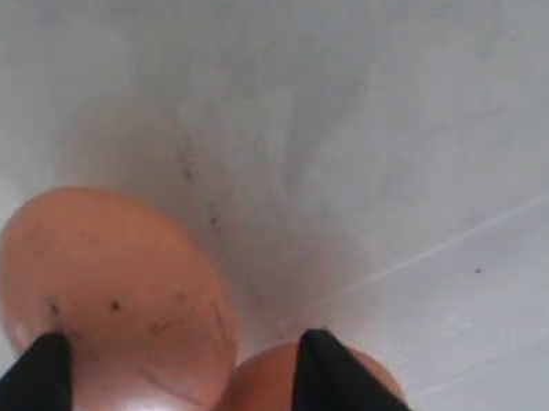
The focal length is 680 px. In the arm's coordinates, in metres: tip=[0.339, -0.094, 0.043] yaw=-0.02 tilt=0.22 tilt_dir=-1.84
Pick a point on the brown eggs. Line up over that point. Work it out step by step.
Brown eggs: pixel (112, 305)
Where the gripper would land: (182, 380)
Error right in the picture ≈ -0.013 m
Error up in the picture ≈ 0.014 m
Picture right, in the arm's axes = (cos(yaw), sin(yaw)) = (cos(-0.02), sin(-0.02)) = (1.000, -0.020)
Picture up, in the arm's axes = (-sin(yaw), cos(yaw)) = (0.020, 1.000)
Move = error right × picture right + error up × picture up = -0.013 × (1.000, -0.020) + 0.014 × (0.020, 1.000) = (-0.013, 0.014) m
Goal = tip + move = (0.339, -0.094) + (-0.013, 0.014) = (0.326, -0.080) m
Distance to move = √((-0.013)² + 0.014²) = 0.019 m
Already lined up (within 0.02 m)? 0.019 < 0.02, so yes
